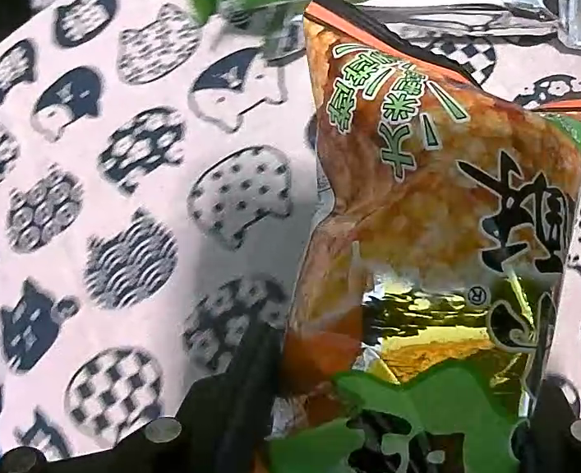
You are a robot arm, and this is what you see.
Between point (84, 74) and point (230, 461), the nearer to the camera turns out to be point (230, 461).
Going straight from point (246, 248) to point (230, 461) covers 11.7 cm.
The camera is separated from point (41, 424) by 18.0 cm.
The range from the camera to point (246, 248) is 19.0 cm.
